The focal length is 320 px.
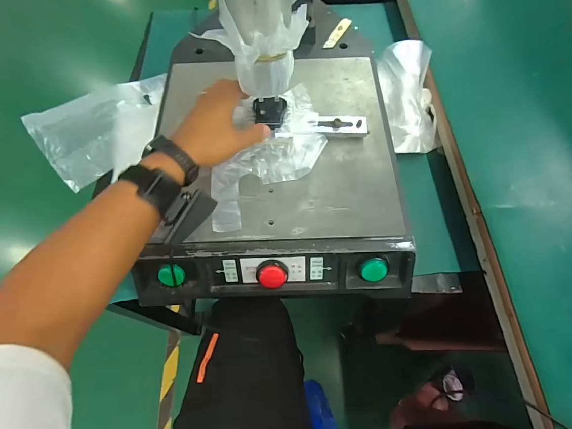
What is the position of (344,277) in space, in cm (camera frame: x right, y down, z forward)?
(8.3, 8.9, 44.8)

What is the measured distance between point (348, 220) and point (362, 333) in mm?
675

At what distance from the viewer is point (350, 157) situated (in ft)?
1.549

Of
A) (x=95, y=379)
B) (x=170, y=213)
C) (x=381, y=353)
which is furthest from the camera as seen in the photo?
(x=381, y=353)

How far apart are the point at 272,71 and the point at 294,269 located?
0.256 metres

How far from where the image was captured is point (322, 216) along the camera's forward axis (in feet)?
1.427

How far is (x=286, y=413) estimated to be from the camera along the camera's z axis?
46.5cm

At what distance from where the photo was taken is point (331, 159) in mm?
470

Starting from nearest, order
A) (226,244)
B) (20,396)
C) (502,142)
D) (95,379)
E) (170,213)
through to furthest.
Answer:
(20,396)
(170,213)
(226,244)
(502,142)
(95,379)

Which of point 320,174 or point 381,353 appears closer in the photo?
point 320,174

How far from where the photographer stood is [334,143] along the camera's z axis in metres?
0.482

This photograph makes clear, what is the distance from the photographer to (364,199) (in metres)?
0.442

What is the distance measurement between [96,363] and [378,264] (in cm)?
54.3

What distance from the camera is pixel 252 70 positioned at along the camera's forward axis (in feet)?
1.135

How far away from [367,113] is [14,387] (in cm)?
51.0

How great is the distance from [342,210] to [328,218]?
22 mm

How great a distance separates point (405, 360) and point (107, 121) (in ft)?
3.225

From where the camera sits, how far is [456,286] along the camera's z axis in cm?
47.2

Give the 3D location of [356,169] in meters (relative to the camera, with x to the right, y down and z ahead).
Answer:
(0.102, -0.066, 0.463)

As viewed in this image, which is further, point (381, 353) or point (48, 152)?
point (381, 353)

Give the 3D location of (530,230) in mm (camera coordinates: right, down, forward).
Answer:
(359, 24, 467)

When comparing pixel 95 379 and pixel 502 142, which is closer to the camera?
pixel 502 142

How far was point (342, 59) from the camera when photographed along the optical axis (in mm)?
572
